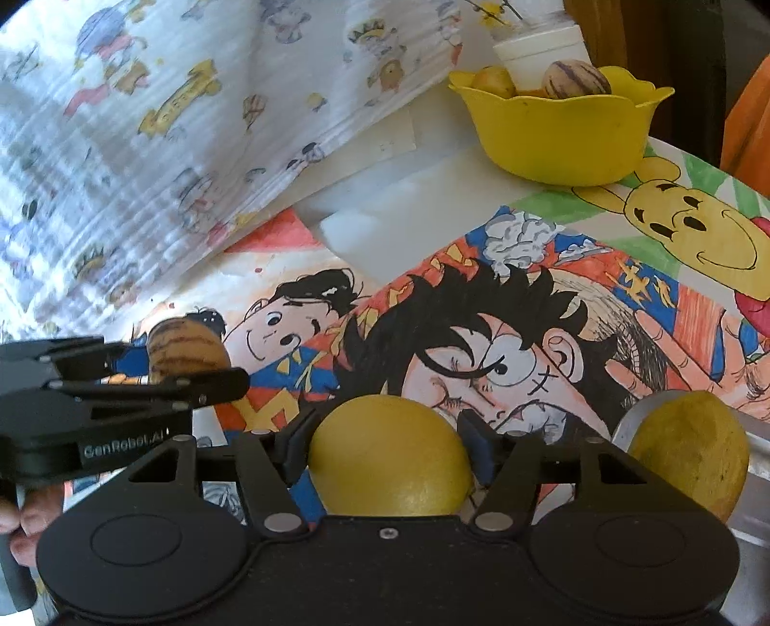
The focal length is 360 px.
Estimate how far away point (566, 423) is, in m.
0.15
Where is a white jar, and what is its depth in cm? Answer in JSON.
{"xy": [539, 51], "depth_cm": 19.9}
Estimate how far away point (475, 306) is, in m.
0.22
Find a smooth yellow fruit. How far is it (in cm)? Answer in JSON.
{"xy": [389, 462], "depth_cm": 10.0}
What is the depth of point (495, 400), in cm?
17.2
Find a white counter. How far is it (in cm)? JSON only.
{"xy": [400, 202], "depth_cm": 32.9}
